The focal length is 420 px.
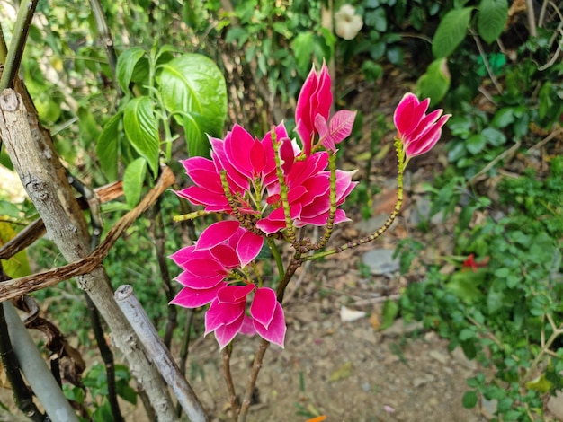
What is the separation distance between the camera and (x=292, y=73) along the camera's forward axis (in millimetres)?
1653

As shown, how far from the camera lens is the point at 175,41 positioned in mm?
1688

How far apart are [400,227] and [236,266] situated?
4.95 ft

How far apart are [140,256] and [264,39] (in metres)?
1.00

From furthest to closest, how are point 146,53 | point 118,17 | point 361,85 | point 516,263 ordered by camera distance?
point 361,85
point 118,17
point 516,263
point 146,53

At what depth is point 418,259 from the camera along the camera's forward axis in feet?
5.14

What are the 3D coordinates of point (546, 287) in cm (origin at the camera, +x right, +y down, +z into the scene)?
(69, 20, 110)

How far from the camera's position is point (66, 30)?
5.13ft

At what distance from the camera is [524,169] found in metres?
1.68

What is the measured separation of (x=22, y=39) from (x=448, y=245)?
161 centimetres

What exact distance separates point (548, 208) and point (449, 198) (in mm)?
328

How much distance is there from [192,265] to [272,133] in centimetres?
17

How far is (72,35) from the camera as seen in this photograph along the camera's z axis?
1449mm

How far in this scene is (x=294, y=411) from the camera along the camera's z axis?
1178mm

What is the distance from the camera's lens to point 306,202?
14.8 inches

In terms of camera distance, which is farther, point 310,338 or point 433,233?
point 433,233

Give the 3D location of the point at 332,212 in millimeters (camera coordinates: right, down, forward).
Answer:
(42, 1, 352)

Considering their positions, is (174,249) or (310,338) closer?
(174,249)

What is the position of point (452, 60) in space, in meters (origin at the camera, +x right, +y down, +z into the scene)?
(0.68, -0.60, 1.68)

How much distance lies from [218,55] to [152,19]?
0.56m

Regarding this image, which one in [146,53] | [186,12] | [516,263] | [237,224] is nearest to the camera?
[237,224]

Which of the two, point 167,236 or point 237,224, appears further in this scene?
point 167,236

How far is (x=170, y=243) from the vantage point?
137 centimetres
